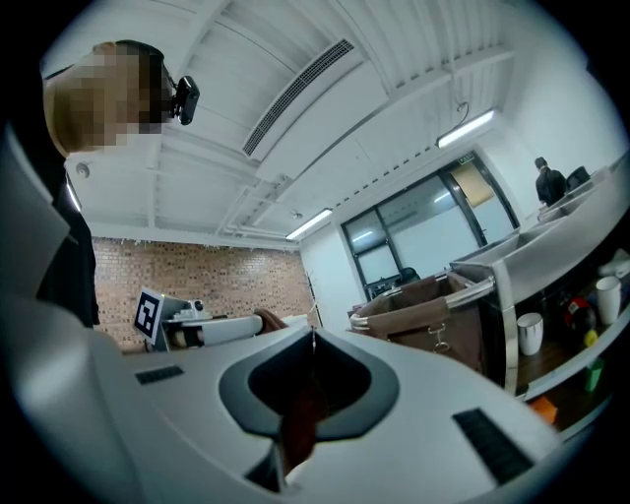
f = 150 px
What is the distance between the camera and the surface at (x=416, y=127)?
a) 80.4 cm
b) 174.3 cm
b) 174.3 cm
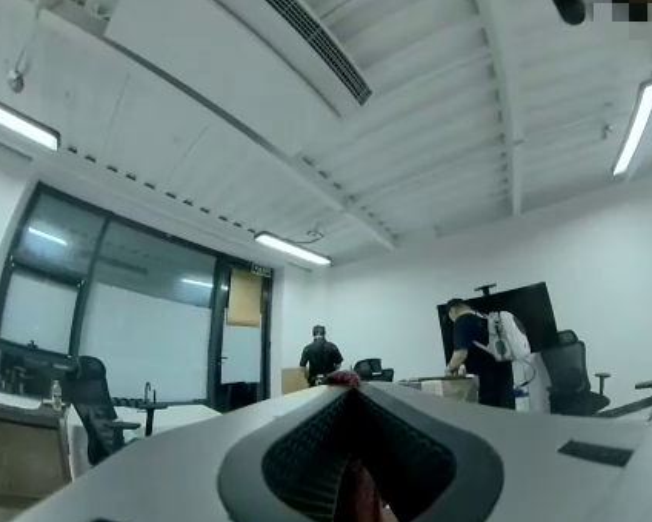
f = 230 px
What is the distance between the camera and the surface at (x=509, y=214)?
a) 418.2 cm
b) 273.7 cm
b) 273.7 cm
